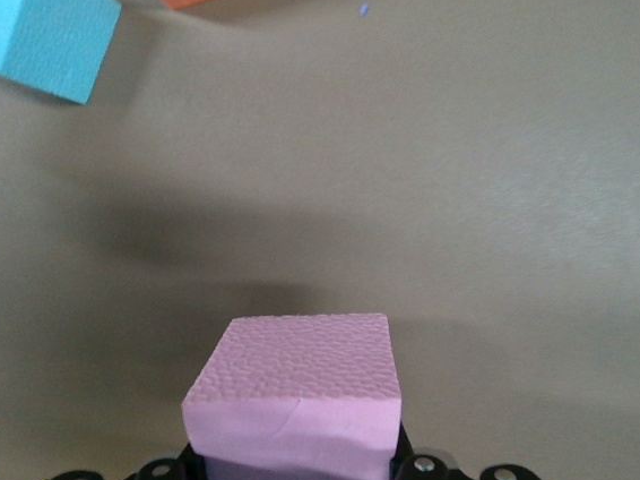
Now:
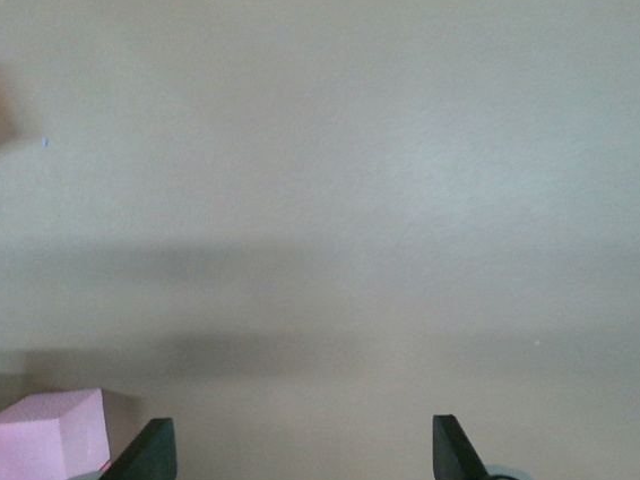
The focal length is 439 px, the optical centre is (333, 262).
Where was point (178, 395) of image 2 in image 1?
[445, 426]
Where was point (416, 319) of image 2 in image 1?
out of view
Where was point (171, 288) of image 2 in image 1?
[483, 270]
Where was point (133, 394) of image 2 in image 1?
hidden
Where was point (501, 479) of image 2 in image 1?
on the gripper
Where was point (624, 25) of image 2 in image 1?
out of view
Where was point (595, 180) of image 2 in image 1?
out of view
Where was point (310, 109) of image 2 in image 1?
out of view
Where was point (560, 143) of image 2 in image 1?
out of view
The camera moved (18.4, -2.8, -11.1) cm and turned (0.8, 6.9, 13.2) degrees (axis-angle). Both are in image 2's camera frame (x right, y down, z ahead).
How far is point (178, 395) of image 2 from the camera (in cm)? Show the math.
Match in image 1: (445, 426)
Lens distortion: small
With the camera's turn undone = (445, 426) rotated by (-0.8, -6.9, -13.2) degrees = (425, 405)
Parallax in x = 425 − 178 = 247 px
Pixels from centre = 425 − 333 = 92 px
Depth = (focal length × move right − pixels from centre × move ahead) ÷ parallax = (439 × 18.4 − 92 × (-11.1)) ÷ 247 = (8077.6 − (-1021.2)) ÷ 247 = 9098.8 ÷ 247 = 36.8 cm
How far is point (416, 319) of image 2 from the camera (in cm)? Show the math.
Match in image 1: out of view, so can't triangulate
Depth ≈ 36.4 cm
